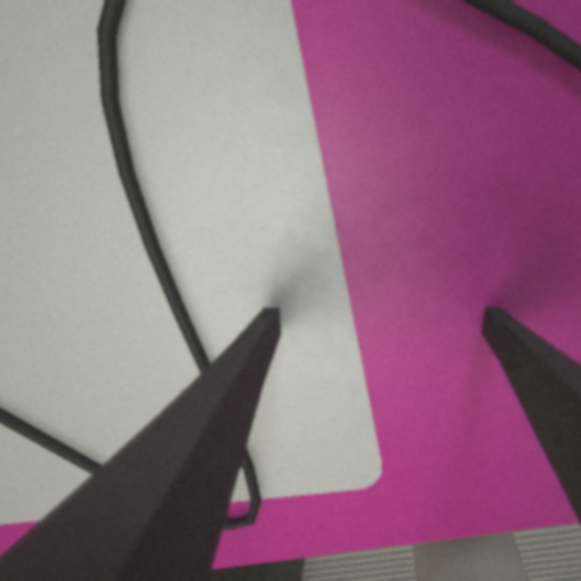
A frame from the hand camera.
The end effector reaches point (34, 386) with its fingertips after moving 139 mm left, 33 mm down and 9 mm forward.
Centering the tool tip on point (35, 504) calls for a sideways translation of 159 mm left.
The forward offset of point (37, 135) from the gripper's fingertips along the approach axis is 5 mm.
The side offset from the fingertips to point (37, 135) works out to 109 mm left.
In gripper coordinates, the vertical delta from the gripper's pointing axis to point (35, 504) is 100 mm down.
